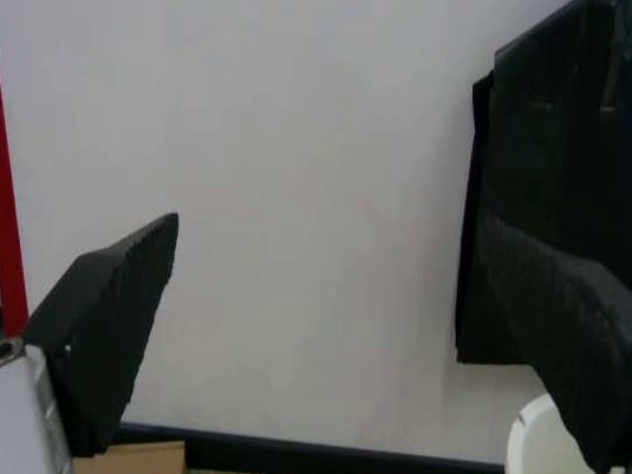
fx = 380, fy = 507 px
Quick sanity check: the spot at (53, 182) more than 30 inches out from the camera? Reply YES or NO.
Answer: NO.
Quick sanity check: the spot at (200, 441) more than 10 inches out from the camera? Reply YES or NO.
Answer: YES.
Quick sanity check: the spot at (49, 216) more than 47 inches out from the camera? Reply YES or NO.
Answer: NO.
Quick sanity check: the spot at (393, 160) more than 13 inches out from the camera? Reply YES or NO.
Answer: YES.
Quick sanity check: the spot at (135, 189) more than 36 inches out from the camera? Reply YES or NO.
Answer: NO.
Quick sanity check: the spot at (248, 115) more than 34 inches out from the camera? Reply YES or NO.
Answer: NO.
